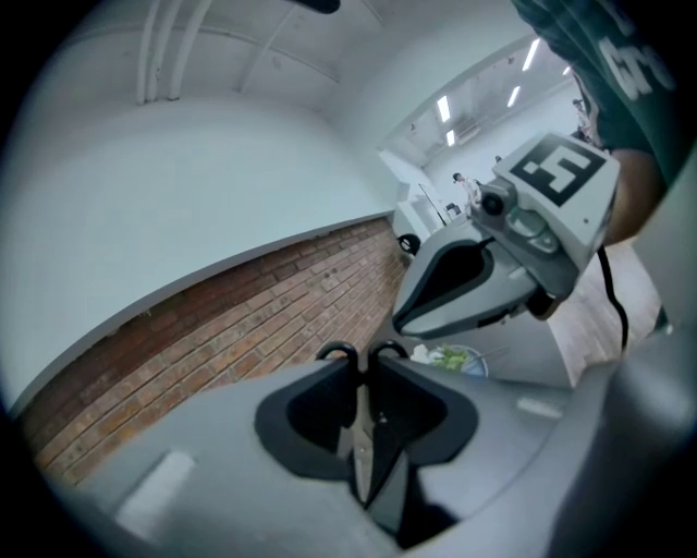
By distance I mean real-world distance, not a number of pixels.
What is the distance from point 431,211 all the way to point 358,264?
2.176 metres

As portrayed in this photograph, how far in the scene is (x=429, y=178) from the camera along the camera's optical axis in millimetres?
4604

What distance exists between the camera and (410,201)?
2212 millimetres

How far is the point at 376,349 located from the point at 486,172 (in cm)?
604.1

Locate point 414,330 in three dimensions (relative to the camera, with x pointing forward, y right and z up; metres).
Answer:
(0.116, 0.043, -0.040)

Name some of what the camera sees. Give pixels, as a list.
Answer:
- scissors (362, 379)

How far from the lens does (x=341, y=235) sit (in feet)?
3.703

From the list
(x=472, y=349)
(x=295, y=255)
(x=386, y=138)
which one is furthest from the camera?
(x=386, y=138)

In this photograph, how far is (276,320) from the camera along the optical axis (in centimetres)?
64.8

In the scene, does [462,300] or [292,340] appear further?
[292,340]

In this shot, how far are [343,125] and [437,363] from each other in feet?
7.849

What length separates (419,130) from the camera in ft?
10.097

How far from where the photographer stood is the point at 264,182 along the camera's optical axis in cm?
69.6

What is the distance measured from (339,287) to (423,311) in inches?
33.09

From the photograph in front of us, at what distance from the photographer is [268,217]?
2.140 ft

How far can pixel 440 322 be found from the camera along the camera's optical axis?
108 mm

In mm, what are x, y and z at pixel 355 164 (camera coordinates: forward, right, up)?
(1518, -8, 1185)
